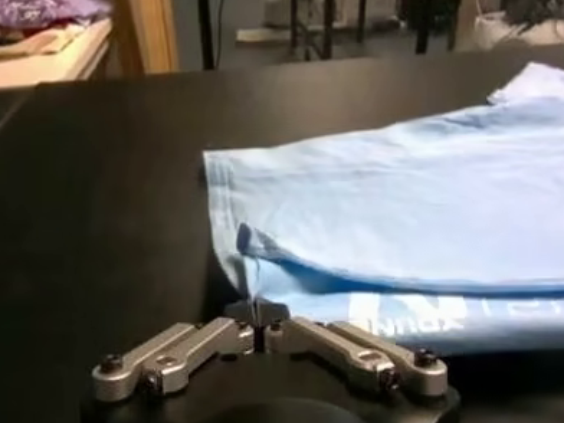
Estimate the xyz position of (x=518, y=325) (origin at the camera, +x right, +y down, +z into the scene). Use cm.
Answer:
(11.4, 5.5, 24.2)

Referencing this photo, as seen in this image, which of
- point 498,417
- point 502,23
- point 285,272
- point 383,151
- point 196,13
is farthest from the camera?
point 196,13

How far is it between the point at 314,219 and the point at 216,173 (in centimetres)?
9.8

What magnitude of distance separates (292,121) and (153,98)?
18.5 cm

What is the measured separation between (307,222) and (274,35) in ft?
11.73

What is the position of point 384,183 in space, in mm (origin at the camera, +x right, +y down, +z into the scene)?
(80, -22, 382)

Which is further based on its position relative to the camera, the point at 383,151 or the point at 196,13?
the point at 196,13

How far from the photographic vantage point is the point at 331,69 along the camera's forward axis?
63.8 centimetres

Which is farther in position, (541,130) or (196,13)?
(196,13)

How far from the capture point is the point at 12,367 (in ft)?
0.83

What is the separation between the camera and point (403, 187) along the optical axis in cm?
37.8

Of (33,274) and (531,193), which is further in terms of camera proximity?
(531,193)

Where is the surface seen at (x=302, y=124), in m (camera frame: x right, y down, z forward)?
(0.021, -0.092, 0.502)

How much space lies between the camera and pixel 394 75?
61.3 cm

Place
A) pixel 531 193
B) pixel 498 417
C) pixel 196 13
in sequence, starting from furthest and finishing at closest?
pixel 196 13
pixel 531 193
pixel 498 417

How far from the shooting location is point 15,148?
0.47 metres

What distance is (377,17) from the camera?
3739mm

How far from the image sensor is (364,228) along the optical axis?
334 mm

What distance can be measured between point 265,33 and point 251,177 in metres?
3.56

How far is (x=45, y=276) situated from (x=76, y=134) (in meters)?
0.23

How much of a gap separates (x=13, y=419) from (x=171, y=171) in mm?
244

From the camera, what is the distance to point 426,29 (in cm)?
243.1

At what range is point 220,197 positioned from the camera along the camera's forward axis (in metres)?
0.36
